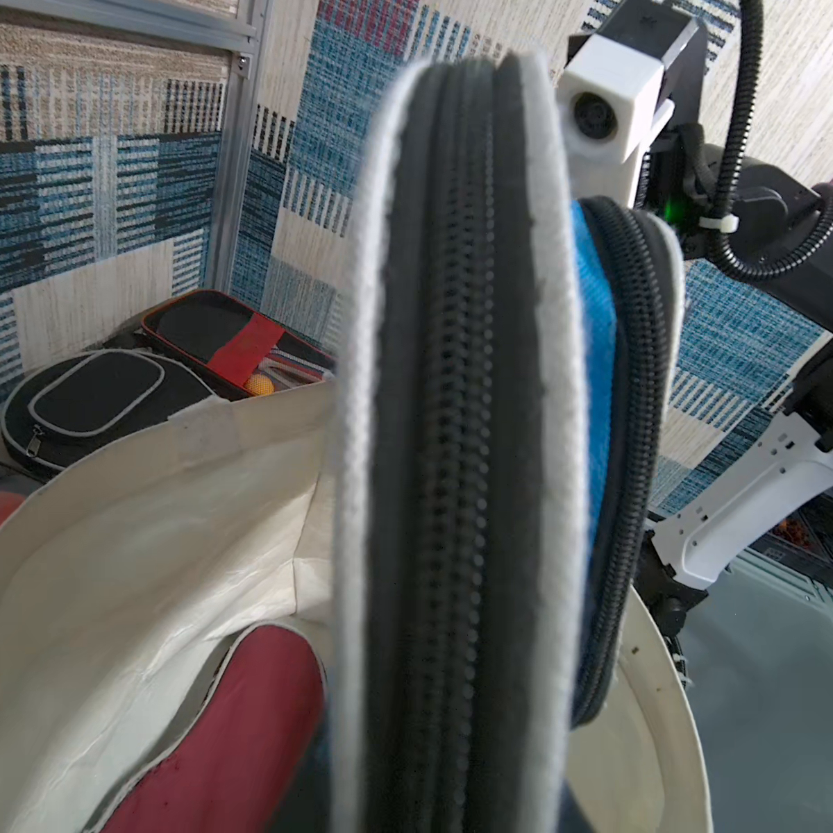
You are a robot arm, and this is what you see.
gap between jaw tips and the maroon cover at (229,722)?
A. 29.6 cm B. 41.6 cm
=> A. 29.6 cm
